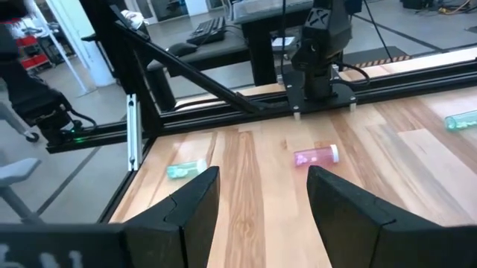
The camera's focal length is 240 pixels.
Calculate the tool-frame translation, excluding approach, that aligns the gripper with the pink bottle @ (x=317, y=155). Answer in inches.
Shift 4.0 in right and 4.0 in down.

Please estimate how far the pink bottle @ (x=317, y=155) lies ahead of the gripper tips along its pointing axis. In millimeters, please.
Something like 235 mm.

